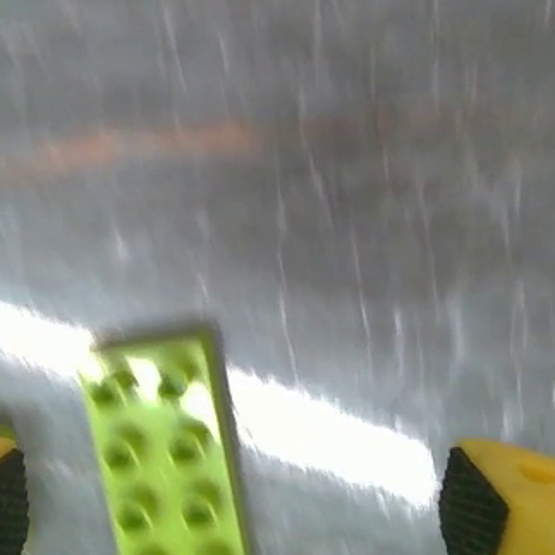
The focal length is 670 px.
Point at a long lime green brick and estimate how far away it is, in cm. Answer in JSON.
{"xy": [153, 392], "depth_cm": 15.8}
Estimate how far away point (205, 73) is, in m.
0.155
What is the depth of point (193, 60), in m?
0.155
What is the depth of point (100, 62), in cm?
15.8
